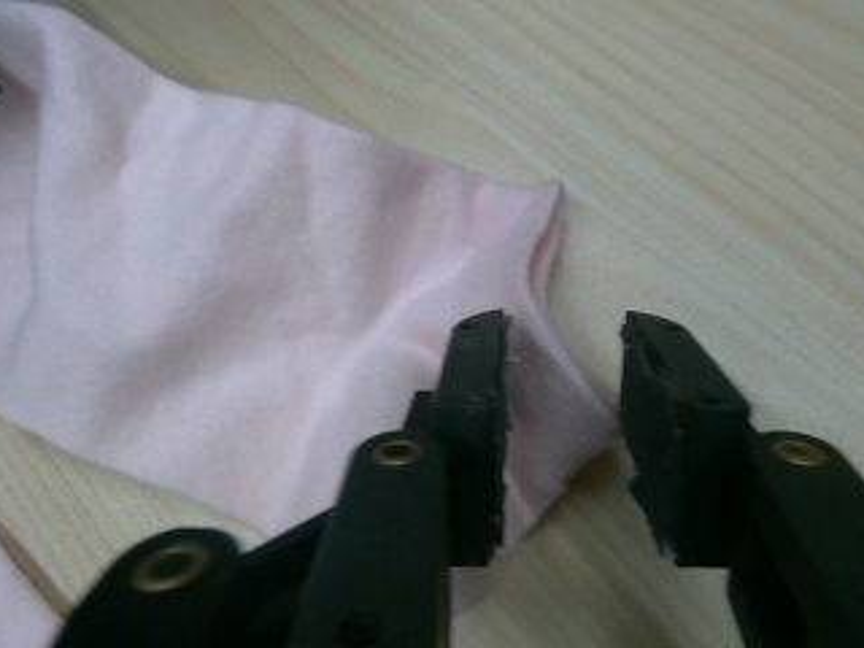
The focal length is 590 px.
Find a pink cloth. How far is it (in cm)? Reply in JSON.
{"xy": [220, 263], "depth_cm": 10.4}
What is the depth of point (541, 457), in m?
0.098
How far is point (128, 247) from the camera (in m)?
0.107
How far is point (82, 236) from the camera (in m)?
0.108
